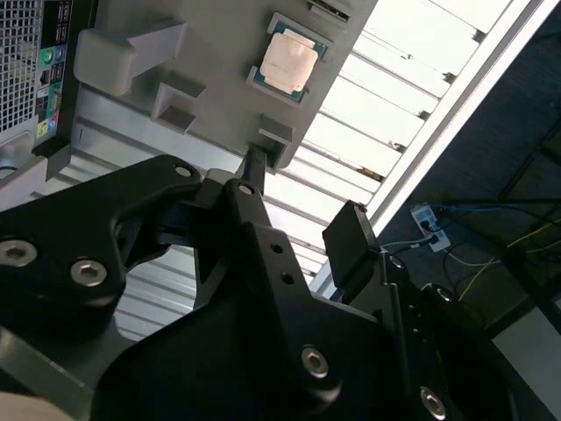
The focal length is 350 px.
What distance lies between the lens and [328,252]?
0.475 feet

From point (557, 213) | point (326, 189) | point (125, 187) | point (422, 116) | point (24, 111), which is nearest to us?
point (125, 187)

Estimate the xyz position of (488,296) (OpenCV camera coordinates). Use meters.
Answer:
(0.973, 0.409, 1.595)

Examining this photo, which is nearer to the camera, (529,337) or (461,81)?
(461,81)

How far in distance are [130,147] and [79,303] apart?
1.166 ft

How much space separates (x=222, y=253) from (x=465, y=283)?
67.91 inches

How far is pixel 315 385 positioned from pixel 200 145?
34.3 centimetres

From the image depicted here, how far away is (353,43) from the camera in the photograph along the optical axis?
30.8 centimetres

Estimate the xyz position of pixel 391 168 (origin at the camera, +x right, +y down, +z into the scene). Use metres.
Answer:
(0.123, -0.044, 0.379)

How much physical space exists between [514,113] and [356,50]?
1105 mm

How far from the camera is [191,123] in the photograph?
0.34 metres

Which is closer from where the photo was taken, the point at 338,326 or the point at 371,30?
the point at 338,326

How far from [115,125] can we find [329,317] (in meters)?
0.36

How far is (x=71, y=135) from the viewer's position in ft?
1.17

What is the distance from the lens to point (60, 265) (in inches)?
2.42

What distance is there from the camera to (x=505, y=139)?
1.19m

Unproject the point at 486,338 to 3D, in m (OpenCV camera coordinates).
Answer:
(0.059, 0.037, 0.099)

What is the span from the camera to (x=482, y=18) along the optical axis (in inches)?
11.83

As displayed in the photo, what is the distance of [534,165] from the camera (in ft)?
3.96

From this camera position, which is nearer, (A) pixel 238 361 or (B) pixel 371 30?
(A) pixel 238 361

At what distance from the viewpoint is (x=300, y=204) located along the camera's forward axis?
16.08 inches

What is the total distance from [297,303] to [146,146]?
0.35 m

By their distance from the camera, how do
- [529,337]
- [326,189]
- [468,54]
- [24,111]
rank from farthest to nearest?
[529,337]
[326,189]
[468,54]
[24,111]
